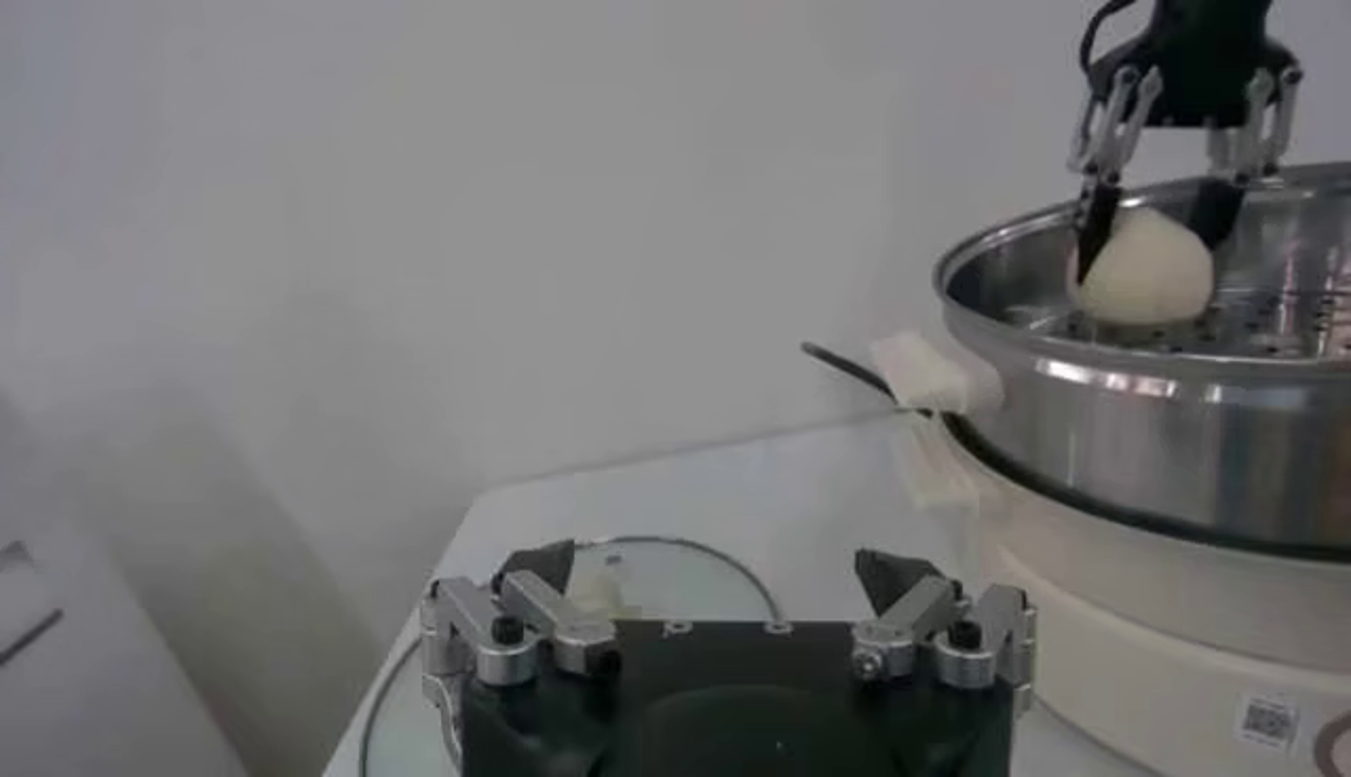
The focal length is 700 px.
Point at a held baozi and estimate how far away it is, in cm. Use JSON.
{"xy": [1140, 271], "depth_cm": 37.4}
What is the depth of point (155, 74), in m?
0.559
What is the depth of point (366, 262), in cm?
61.9
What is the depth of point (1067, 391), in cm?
26.7
